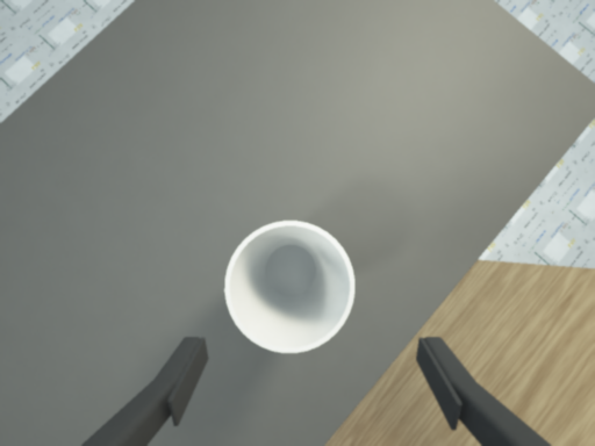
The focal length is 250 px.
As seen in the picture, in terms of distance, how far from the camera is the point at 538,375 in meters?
0.49

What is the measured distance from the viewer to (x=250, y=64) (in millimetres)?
302

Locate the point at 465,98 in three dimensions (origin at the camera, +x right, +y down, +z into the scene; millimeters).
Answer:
(204, -152, 305)

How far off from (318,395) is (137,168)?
323 millimetres

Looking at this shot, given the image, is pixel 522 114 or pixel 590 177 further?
pixel 590 177

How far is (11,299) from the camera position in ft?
0.89

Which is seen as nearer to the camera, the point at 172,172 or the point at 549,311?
the point at 172,172

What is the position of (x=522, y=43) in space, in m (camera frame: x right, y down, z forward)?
(0.280, -0.224, 0.313)

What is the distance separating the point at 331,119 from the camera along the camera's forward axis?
29.9 centimetres

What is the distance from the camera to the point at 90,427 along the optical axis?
0.26 metres

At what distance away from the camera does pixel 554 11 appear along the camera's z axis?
3.404 ft

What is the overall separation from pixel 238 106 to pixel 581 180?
1.35 metres

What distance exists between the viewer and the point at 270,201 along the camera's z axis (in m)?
0.29

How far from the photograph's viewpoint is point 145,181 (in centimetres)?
28.7

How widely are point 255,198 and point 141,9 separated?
27.1 cm

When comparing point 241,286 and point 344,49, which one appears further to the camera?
point 344,49

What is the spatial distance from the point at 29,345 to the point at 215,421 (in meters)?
0.21
